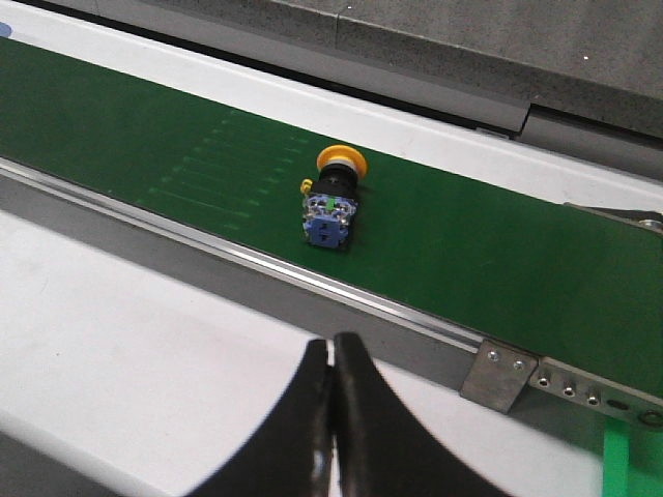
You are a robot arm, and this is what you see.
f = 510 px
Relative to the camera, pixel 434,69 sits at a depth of 485mm.
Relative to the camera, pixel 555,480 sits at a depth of 317mm.
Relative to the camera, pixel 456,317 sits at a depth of 310mm.
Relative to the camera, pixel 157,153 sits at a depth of 398mm.
